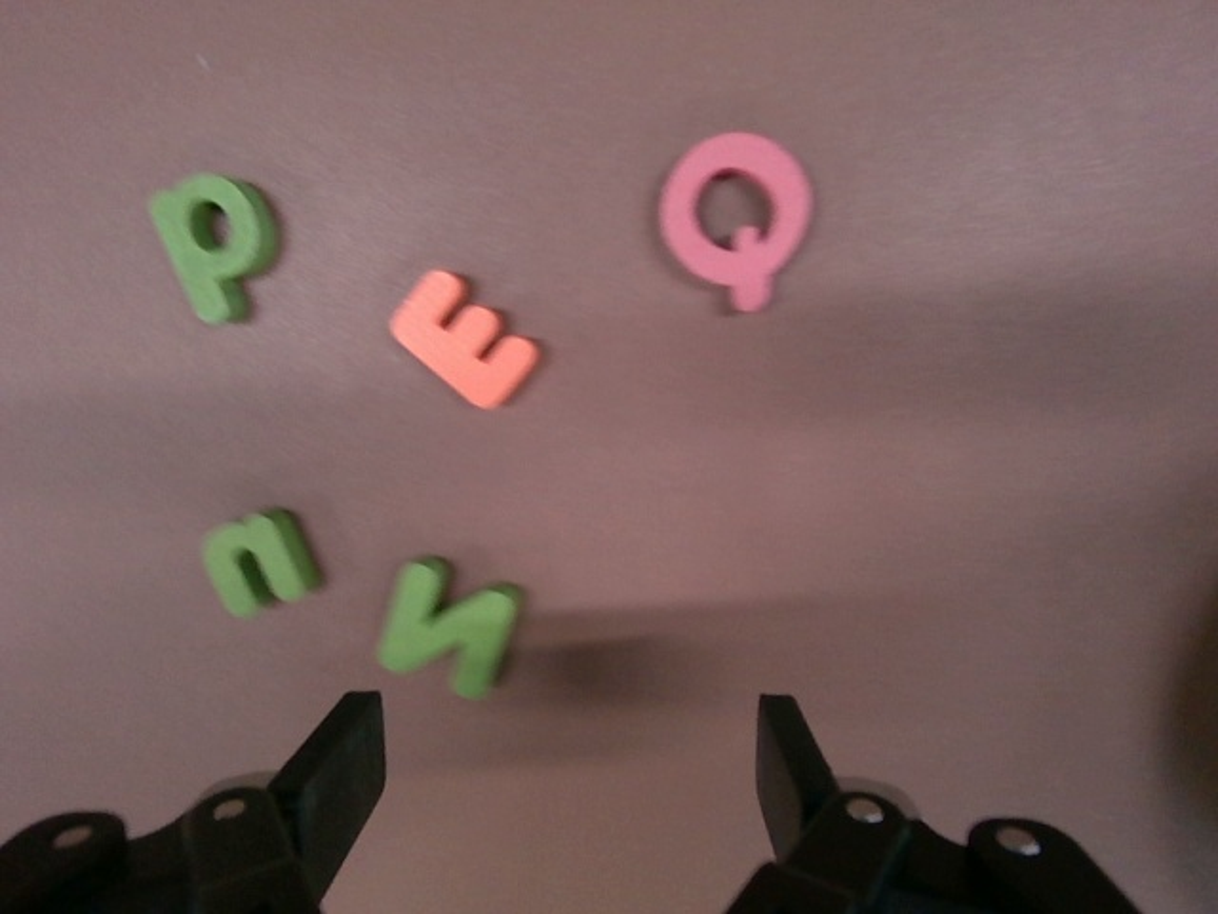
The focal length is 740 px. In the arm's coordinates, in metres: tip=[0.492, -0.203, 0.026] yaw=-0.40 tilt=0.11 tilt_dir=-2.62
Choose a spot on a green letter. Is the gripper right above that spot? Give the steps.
Green letter: at (214, 267)
Going straight down, the gripper lands at: (586, 670)
Error right in the image: about -0.087 m
Error up in the image: about 0.108 m
Image right, in the arm's axes = (cos(yaw), sin(yaw)) = (cos(-0.40), sin(-0.40)) = (0.921, -0.389)
Image up, in the arm's axes = (-sin(yaw), cos(yaw)) = (0.389, 0.921)
Move = error right * image right + error up * image up = -0.087 * (0.921, -0.389) + 0.108 * (0.389, 0.921) = (-0.038, 0.133) m
Target = tip + move = (0.492, -0.203) + (-0.038, 0.133) = (0.454, -0.070) m
Distance to move = sqrt((-0.038)^2 + 0.133^2) = 0.138 m
Lined up (within 0.02 m)? 0.138 >= 0.02, so no
